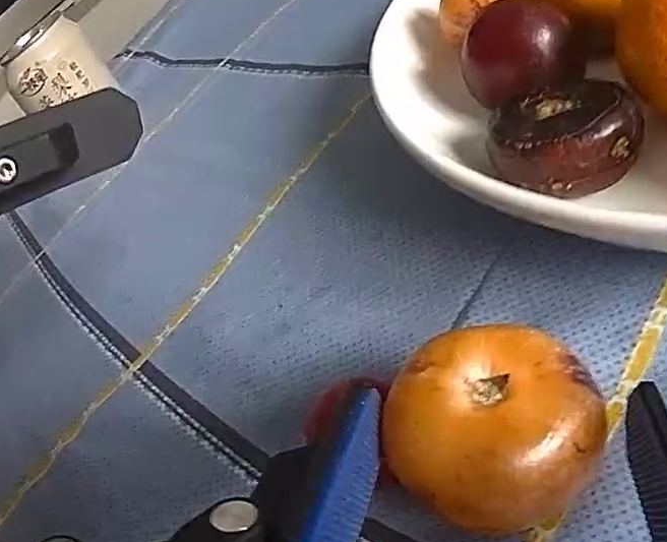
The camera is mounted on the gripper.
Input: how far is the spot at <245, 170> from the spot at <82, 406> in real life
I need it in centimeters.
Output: About 12.4 centimeters apart.
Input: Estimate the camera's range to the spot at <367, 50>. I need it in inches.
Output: Roughly 11.7 inches.
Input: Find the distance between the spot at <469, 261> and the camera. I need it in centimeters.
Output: That's 17.9 centimeters.
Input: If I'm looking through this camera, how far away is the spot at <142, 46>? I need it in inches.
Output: That's 19.2 inches.
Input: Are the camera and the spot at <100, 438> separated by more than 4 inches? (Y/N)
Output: Y
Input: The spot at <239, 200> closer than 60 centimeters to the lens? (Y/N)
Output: Y
